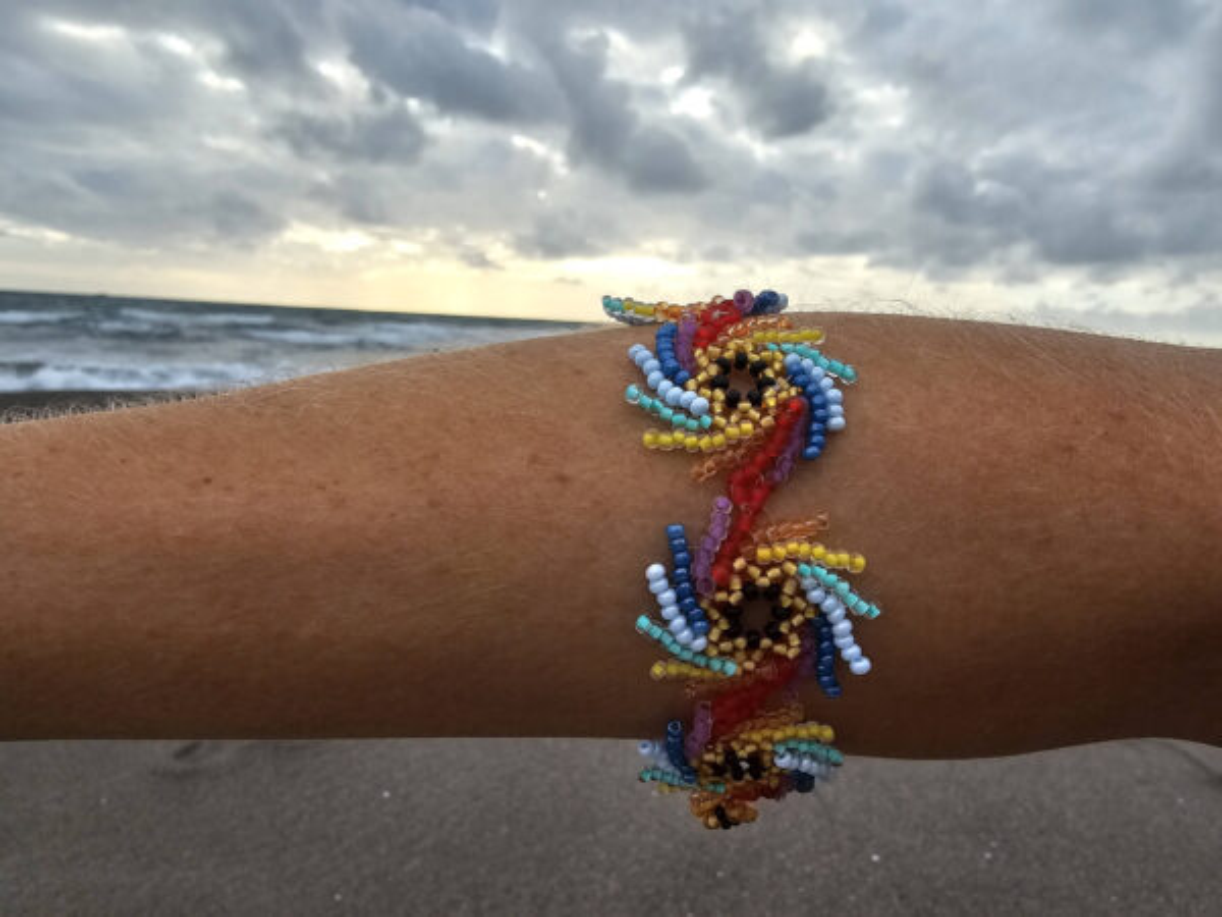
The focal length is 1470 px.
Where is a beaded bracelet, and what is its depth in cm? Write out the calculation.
Position in the image: (746, 551)
Edge pixels: (734, 298), (754, 820)
Size in pixels = sqrt((754 - 734)**2 + (820 - 298)**2) = 522 px
Physical size ~ 7.2 cm
Depth = focal length * physical size / size in pixels = 1470 * 7.2 / 522 = 20.3 cm
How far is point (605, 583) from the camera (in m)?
0.198
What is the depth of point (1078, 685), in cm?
20.9
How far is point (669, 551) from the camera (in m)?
0.199
